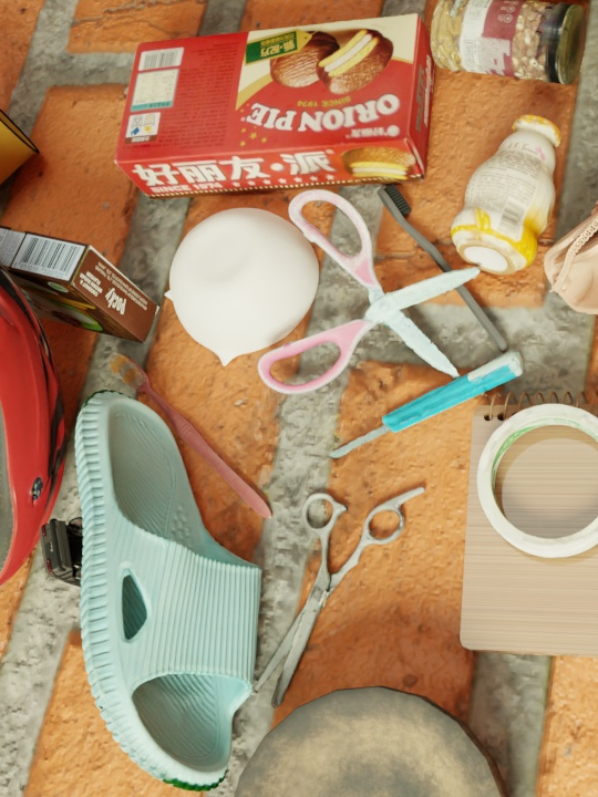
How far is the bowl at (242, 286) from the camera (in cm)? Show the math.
Edge pixels: (227, 209), (227, 365)
True span across the view ≈ 11.5 cm
Span in pixels = 365 − 209 = 156 px
Focal length ≈ 1020 px
Depth = focal length × true span ÷ span in pixels = 1020 × 11.5 ÷ 156 = 75.2 cm
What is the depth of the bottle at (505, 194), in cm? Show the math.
Edge pixels: (541, 116), (481, 270)
True span across the view ≈ 11.5 cm
Span in pixels = √((541 − 481)² + (270 − 116)²) = 165 px
Depth = focal length × true span ÷ span in pixels = 1020 × 11.5 ÷ 165 = 71.1 cm
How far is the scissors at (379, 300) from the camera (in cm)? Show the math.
Edge pixels: (258, 371), (458, 371)
True span across the view ≈ 14.0 cm
Span in pixels = 458 − 258 = 200 px
Depth = focal length × true span ÷ span in pixels = 1020 × 14.0 ÷ 200 = 71.4 cm
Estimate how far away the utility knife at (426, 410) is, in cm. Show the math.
Edge pixels: (329, 456), (521, 359)
True span across the view ≈ 14.7 cm
Span in pixels = √((521 − 329)² + (456 − 359)²) = 215 px
Depth = focal length × true span ÷ span in pixels = 1020 × 14.7 ÷ 215 = 69.7 cm
